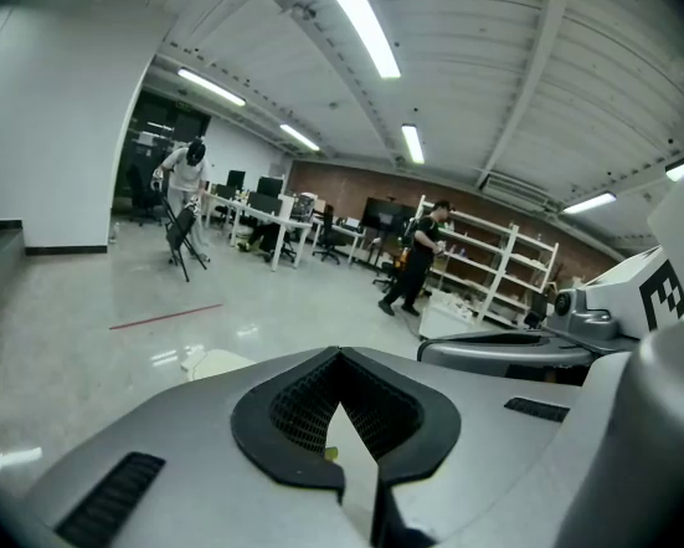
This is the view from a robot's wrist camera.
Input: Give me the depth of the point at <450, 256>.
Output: 351.1cm
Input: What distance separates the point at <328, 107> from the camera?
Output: 259.4cm
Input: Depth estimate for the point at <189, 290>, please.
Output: 144.6cm
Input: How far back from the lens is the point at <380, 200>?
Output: 396.7cm
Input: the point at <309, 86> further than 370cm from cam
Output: no
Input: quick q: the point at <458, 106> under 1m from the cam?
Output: no
